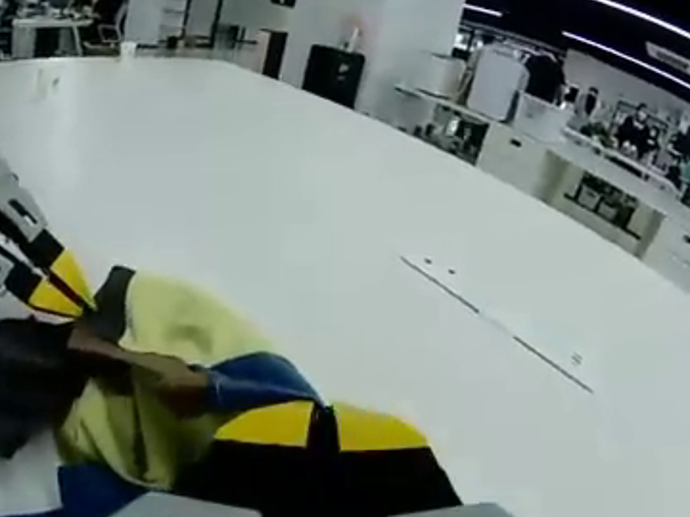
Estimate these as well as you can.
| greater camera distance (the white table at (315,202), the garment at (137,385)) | The white table. |
